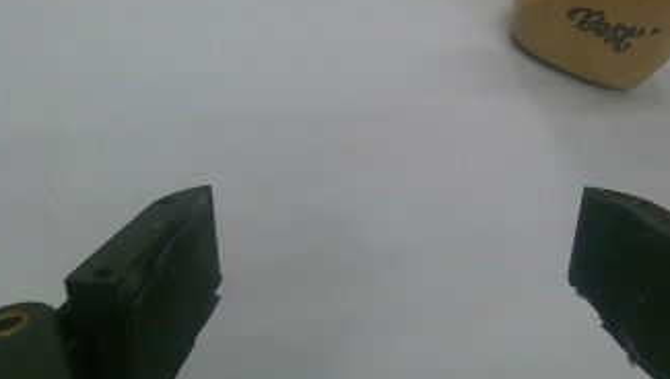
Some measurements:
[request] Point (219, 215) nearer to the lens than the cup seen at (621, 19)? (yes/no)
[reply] Yes.
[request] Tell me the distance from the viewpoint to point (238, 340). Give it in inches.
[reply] 5.5 in.
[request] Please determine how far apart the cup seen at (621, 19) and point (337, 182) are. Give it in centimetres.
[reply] 15.2 cm.
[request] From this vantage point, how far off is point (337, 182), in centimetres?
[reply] 18.0 cm.
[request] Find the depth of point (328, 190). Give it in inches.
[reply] 7.0 in.
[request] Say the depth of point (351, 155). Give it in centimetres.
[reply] 18.9 cm.
